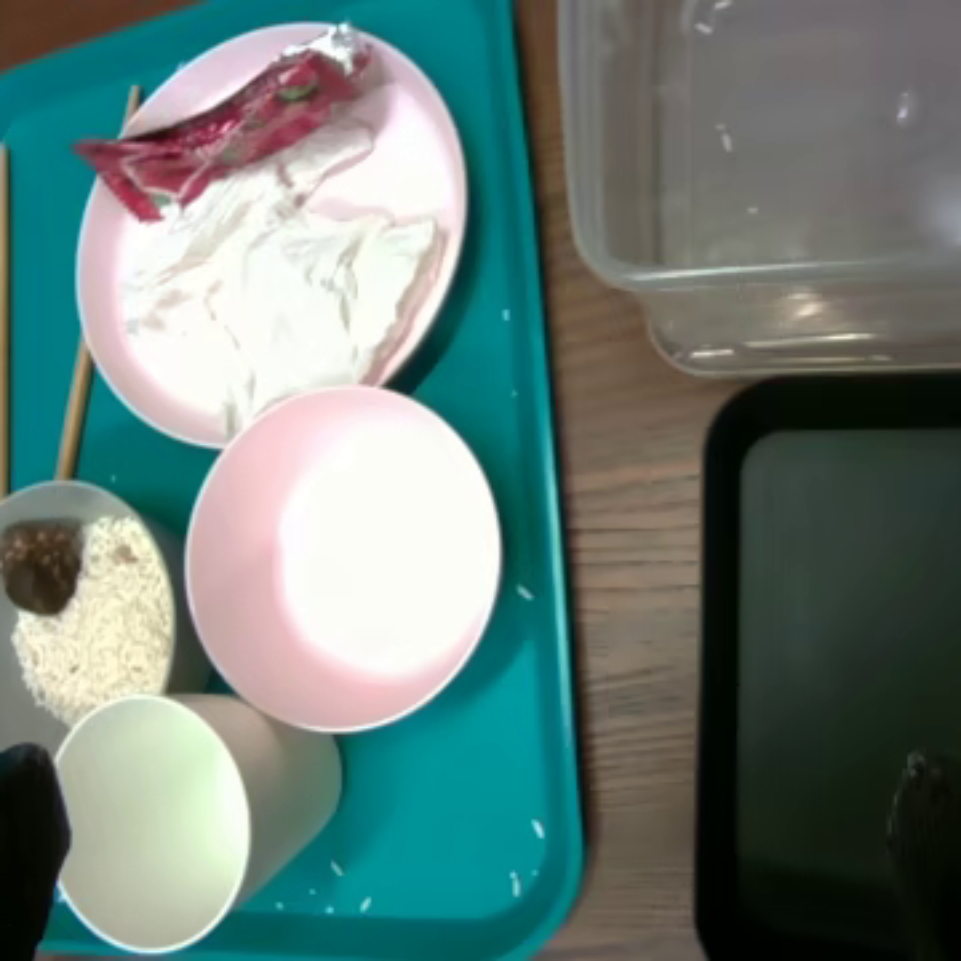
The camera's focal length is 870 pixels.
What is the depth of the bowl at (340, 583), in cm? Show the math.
Real span ~ 12.0 cm
Edges: (344, 388), (344, 730)
Span in pixels = 730 - 388 = 342 px
Distance = focal length * real span / span in pixels = 870 * 12.0 / 342 = 30.5 cm
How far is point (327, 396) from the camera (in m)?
0.32
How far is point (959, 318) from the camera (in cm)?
24.9
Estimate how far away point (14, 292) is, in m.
0.43
